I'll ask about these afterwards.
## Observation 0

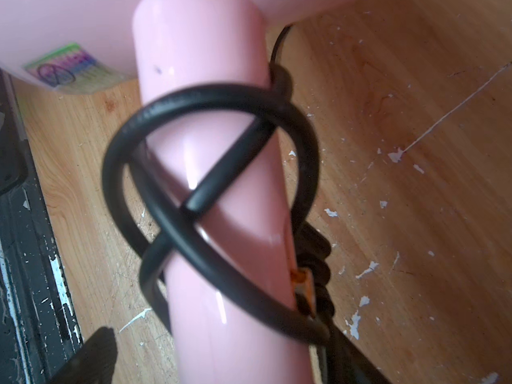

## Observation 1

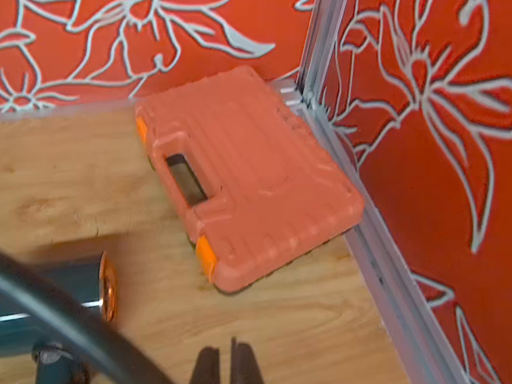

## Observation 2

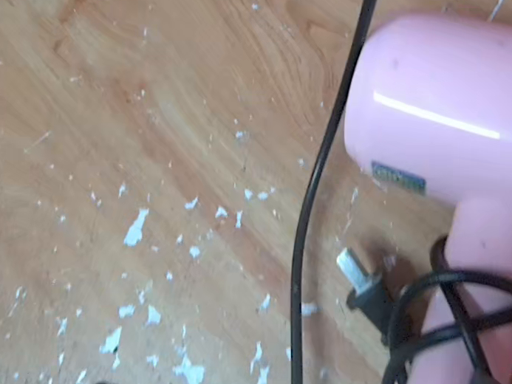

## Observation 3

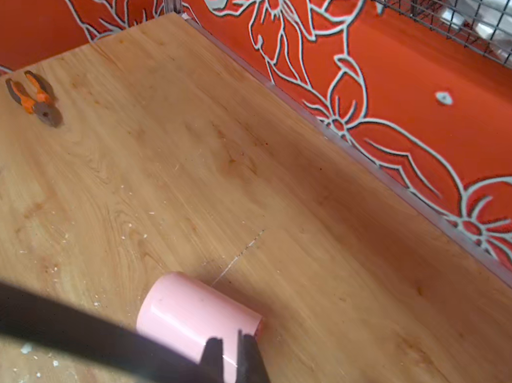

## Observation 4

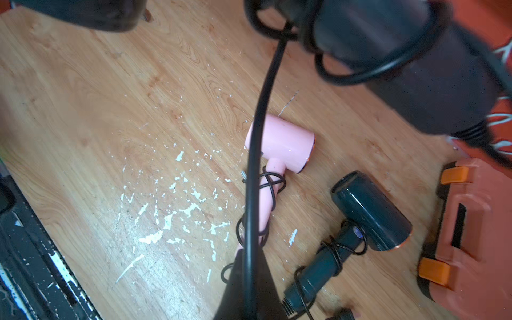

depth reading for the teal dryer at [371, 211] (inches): 11.4
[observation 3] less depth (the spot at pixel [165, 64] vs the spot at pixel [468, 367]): spot at pixel [468, 367]
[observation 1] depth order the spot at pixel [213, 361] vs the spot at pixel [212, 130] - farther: spot at pixel [212, 130]
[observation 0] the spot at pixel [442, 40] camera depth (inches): 11.5
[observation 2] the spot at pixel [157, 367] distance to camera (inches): 11.6
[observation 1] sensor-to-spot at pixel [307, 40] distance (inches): 24.6
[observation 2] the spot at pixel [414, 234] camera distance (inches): 10.6
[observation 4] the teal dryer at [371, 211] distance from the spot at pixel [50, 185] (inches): 21.3
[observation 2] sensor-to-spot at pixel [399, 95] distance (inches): 8.3
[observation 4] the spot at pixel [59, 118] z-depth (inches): 13.3
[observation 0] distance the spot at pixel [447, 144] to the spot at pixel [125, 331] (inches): 13.4
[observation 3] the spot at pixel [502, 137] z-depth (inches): 14.9
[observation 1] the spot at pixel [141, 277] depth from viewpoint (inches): 17.9
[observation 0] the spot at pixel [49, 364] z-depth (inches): 9.8
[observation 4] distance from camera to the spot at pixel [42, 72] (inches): 14.1
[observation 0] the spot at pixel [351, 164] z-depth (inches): 10.7
